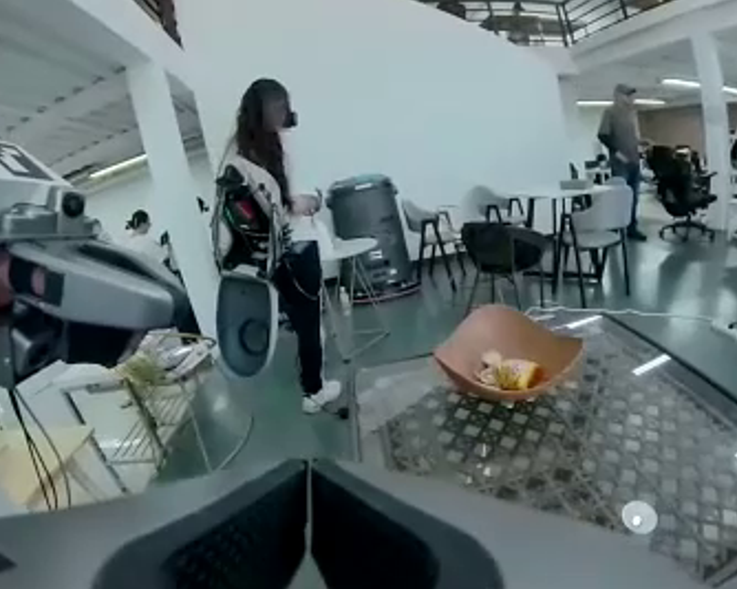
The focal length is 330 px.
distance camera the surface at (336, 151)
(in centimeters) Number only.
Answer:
308.1
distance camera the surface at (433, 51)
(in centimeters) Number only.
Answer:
300.2
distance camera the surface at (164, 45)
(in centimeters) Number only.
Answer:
214.5
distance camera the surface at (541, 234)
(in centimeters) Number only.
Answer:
193.3
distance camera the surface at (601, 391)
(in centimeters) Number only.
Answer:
49.9
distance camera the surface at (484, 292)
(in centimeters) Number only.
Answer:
258.3
